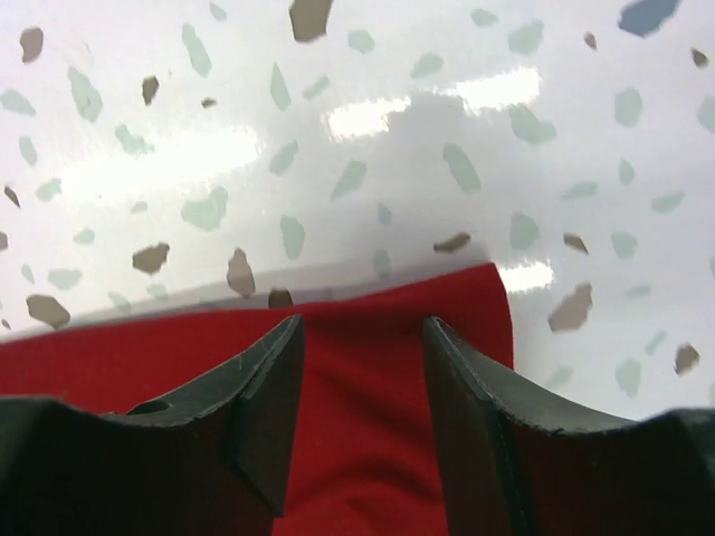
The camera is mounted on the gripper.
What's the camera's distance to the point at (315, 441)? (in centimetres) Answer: I'd estimate 19.1 centimetres.
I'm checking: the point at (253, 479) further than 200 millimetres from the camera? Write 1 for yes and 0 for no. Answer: 0
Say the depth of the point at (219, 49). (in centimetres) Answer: Roughly 15.7 centimetres.
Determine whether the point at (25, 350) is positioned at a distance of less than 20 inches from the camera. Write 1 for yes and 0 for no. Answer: 1
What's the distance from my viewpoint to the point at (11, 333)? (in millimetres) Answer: Around 206 millimetres.
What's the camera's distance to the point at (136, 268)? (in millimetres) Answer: Maybe 187 millimetres.
